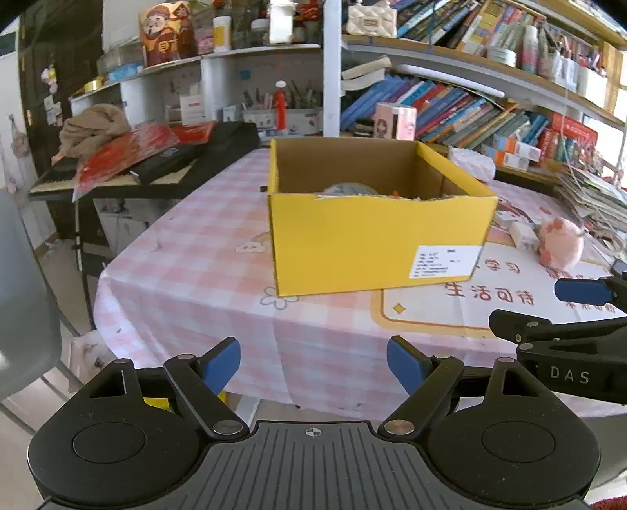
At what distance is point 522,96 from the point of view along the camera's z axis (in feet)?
2.024

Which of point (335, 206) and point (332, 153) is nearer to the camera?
point (335, 206)

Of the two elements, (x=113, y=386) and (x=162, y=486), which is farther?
(x=113, y=386)

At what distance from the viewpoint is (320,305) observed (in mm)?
297

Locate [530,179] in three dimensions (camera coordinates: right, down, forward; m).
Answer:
(0.610, -0.259, 0.640)

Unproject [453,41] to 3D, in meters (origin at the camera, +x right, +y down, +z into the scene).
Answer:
(0.364, -0.606, 0.532)

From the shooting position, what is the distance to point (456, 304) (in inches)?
11.70

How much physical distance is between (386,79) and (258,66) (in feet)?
1.638

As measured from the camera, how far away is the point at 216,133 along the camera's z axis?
2.306 feet

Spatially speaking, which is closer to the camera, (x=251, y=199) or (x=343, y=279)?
(x=343, y=279)

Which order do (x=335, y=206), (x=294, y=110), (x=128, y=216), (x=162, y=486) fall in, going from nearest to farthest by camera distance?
(x=162, y=486), (x=335, y=206), (x=294, y=110), (x=128, y=216)

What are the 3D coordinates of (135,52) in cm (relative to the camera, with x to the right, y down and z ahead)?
(-66.5, -80.6, 69.8)

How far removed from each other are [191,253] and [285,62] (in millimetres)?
846

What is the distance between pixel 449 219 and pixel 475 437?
0.251 metres

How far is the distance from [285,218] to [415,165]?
293mm

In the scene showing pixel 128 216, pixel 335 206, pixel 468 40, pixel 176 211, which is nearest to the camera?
pixel 335 206

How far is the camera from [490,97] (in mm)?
604

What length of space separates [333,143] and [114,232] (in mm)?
1240

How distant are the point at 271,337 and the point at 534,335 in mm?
245

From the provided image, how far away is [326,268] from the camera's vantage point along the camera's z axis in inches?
11.33

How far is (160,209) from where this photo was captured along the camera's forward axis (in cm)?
102.4

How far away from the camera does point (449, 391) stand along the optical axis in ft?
0.239

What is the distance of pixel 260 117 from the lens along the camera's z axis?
0.852 meters
